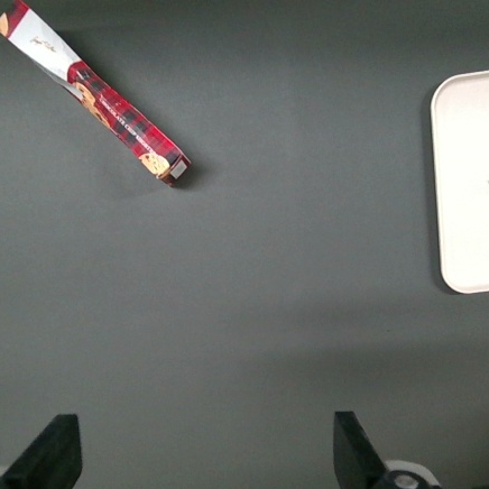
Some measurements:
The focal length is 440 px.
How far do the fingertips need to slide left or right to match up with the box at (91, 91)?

Left 14 centimeters.

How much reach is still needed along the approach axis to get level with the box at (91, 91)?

33 centimeters.

